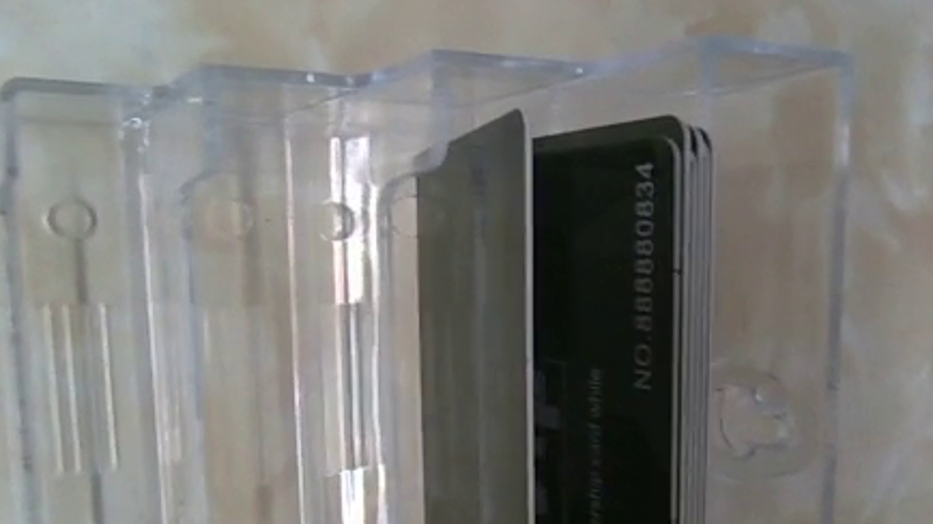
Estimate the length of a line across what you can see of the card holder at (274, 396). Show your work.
Actual size ≈ 19.9 cm
Opposite edges: (18, 439), (836, 384)
Size in the image = √((836 - 18)² + (439 - 384)²) = 820 px
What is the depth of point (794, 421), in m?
0.243
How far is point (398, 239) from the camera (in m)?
0.179
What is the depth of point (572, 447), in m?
0.112
